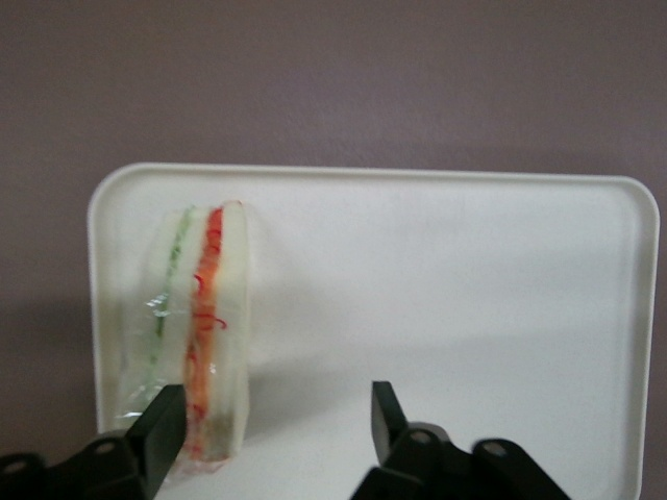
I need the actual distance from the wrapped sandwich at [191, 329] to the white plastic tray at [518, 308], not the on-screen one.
219 mm.
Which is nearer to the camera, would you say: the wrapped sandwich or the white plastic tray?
The wrapped sandwich.
